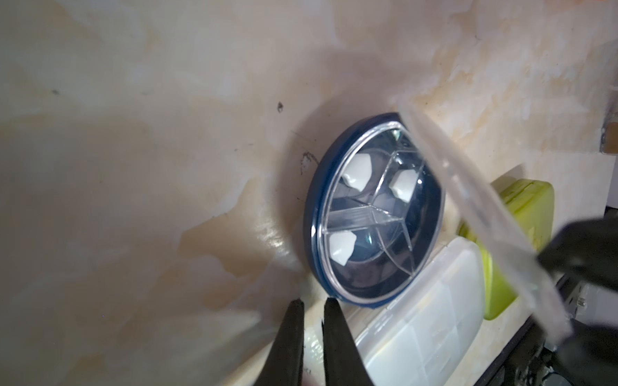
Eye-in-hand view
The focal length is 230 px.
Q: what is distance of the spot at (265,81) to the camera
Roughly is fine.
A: The depth is 8 cm.
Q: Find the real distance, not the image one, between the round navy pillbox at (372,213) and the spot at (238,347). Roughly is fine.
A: About 7 cm, straight-line.
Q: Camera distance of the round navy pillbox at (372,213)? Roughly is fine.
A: 10 cm.
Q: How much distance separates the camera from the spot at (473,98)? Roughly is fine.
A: It's 14 cm away.
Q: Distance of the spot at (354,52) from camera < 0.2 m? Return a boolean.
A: True
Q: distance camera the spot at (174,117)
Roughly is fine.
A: The spot at (174,117) sits about 6 cm away.
